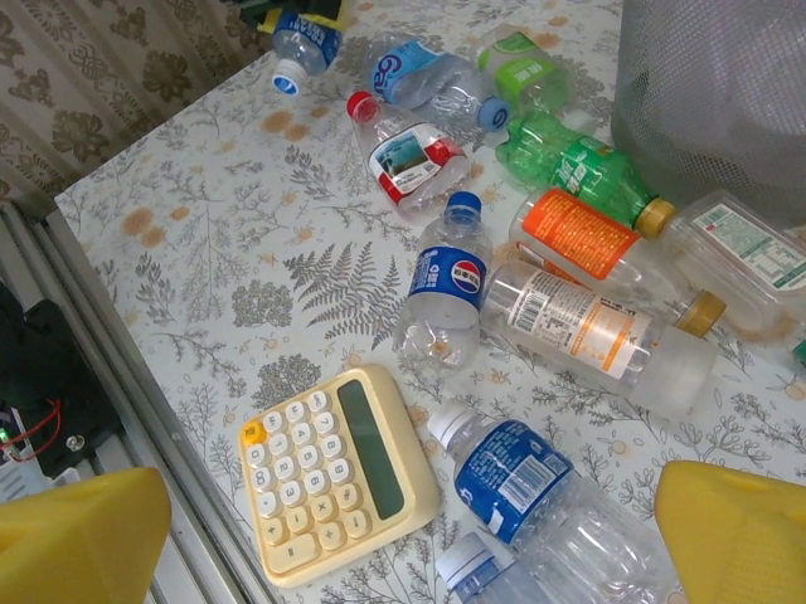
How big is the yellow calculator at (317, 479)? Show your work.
Physical size ≈ 12.7 cm
Endpoints: (252, 510), (416, 435)
Apparent size = sqrt((416 - 252)^2 + (510 - 435)^2) = 180 px
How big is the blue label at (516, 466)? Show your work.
Physical size ≈ 5.9 cm
Endpoints: (477, 515), (540, 438)
Apparent size = sqrt((540 - 477)^2 + (515 - 438)^2) = 99 px
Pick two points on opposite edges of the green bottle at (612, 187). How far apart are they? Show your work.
Physical size ≈ 15.6 cm
Endpoints: (509, 133), (670, 218)
Apparent size = sqrt((670 - 509)^2 + (218 - 133)^2) = 182 px
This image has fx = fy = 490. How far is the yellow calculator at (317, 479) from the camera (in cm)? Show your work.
Distance = focal length * physical size / apparent size = 490 * 12.7 / 180 = 34.6 cm
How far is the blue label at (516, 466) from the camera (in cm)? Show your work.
Distance = focal length * physical size / apparent size = 490 * 5.9 / 99 = 29.2 cm
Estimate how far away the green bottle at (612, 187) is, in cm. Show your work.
Distance = focal length * physical size / apparent size = 490 * 15.6 / 182 = 42.0 cm
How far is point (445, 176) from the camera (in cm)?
45.1
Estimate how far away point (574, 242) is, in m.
0.36
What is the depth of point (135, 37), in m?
0.63
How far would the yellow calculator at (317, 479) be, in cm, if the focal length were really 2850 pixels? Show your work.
Distance = focal length * physical size / apparent size = 2850 * 12.7 / 180 = 201.1 cm
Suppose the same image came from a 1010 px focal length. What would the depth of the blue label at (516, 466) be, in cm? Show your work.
Distance = focal length * physical size / apparent size = 1010 * 5.9 / 99 = 60.2 cm
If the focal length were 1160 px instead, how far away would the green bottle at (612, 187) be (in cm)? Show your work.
Distance = focal length * physical size / apparent size = 1160 * 15.6 / 182 = 99.4 cm
